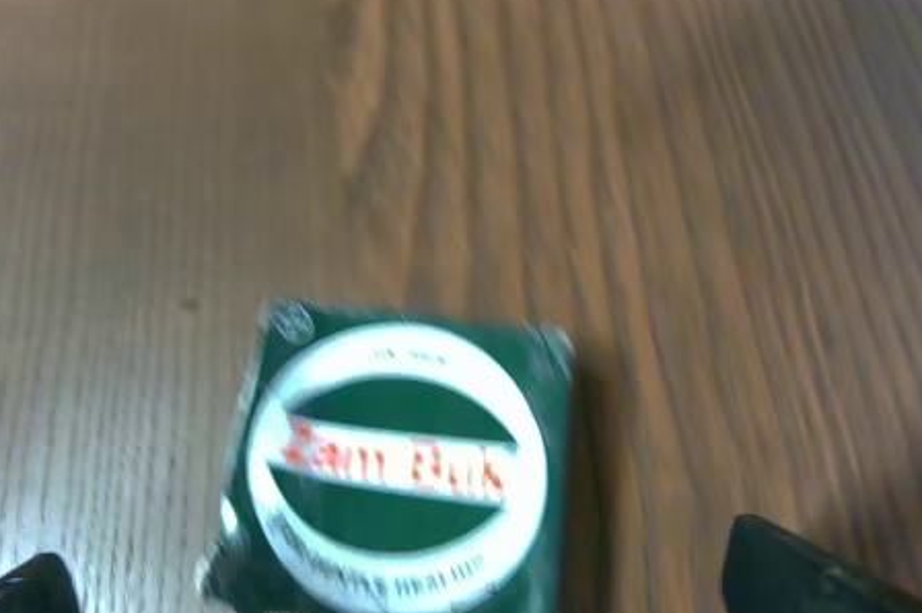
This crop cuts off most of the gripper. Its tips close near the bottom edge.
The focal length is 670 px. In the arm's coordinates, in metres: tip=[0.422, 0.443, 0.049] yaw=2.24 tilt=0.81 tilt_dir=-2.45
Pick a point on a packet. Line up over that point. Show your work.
Packet: at (396, 480)
Where the gripper would land: (381, 602)
Gap right in the picture ≈ 0.002 m
Gap up in the picture ≈ 0.022 m
Picture right, in the arm's axes = (cos(yaw), sin(yaw)) = (cos(2.24), sin(2.24)) = (-0.620, 0.784)
Picture up, in the arm's axes = (-sin(yaw), cos(yaw)) = (-0.784, -0.620)
Move = gap right × picture right + gap up × picture up = 0.002 × (-0.620, 0.784) + 0.022 × (-0.784, -0.620) = (-0.018, -0.012) m
New position = tip + move = (0.422, 0.443) + (-0.018, -0.012) = (0.404, 0.431) m
Length of the move = √((-0.018)² + (-0.012)²) = 0.022 m
Lined up to begin with (within 0.02 m)? 0.022 ≥ 0.02, so no
